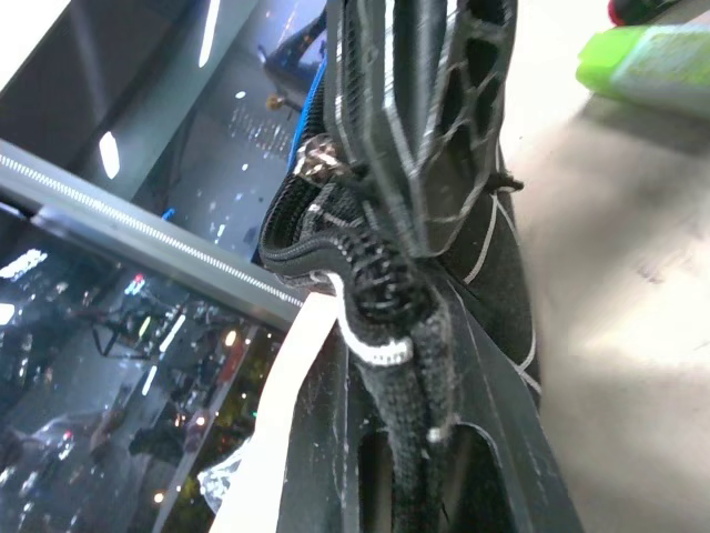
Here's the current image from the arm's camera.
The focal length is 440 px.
Which is at less depth: pixel 681,320 or the highlighter at 655,61?
Answer:
pixel 681,320
Estimate the distance from the camera to pixel 604,37. Give it in m. Just the number.
Answer:
0.180
Tell me whether pixel 594,235 is closer to the camera than pixel 379,139.
Answer:
Nope
I need to know if pixel 345,408 is closer than 0.1 metres to the camera.
Answer:
Yep
Would you say pixel 505,19 lies more than 0.11 metres from where the camera is?
Answer:
Nope
